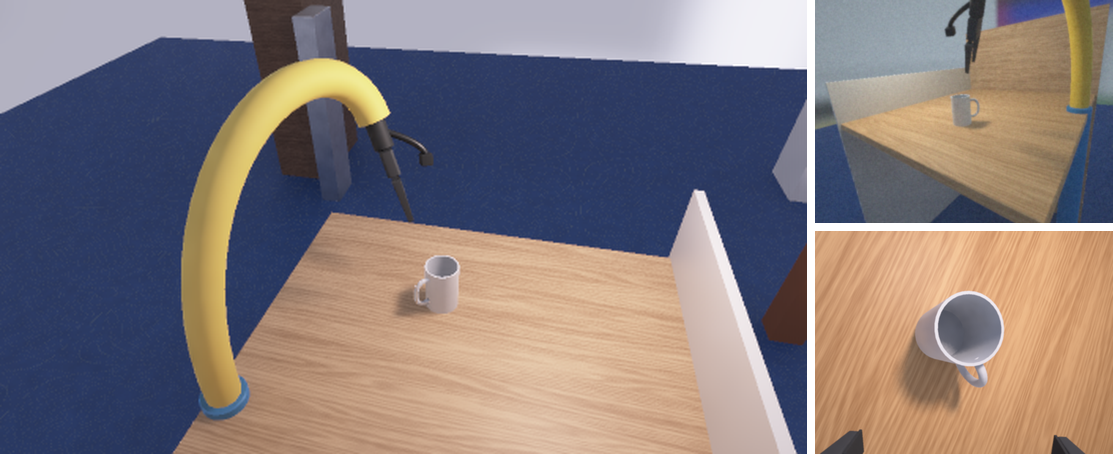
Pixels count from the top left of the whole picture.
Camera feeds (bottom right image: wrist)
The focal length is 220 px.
1. need distance the mug @ (962, 333) to the point at (832, 401)
Answer in cm.
18.7
2. what depth is the point at (832, 401) at
Answer in cm.
26.8
3. Find the depth of the mug @ (962, 333). Answer in cm.
32.6
4. Depth estimate for the point at (987, 332), please. Answer in cm.
25.9
5. If you measured straight from the point at (944, 321) to the point at (876, 436) with a ruler, what would you get? Answer in cm.
17.6
